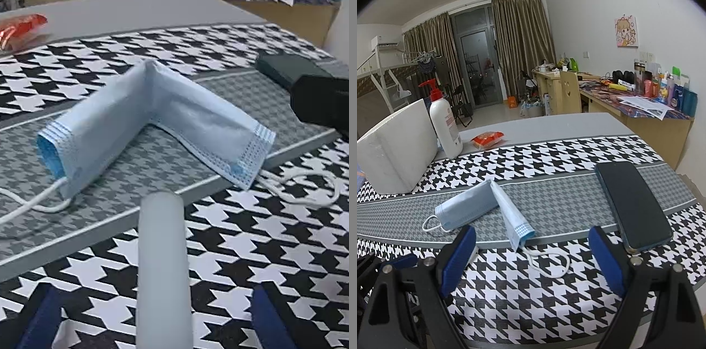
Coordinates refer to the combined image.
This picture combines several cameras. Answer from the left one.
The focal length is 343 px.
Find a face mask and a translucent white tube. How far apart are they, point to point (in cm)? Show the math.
Face mask: pixel (149, 99), depth ≈ 20.4 cm
Translucent white tube: pixel (164, 310), depth ≈ 13.2 cm
Gap across the image ≈ 10.6 cm
Depth gap = 20.4 - 13.2 = 7.2 cm
Distance = sqrt(gap across the image^2 + depth gap^2) = sqrt(10.6^2 + 7.2^2) = 12.8 cm
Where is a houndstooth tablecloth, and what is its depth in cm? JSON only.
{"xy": [292, 255], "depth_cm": 16.8}
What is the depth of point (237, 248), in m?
0.17
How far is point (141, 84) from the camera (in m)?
0.19
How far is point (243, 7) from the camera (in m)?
0.63
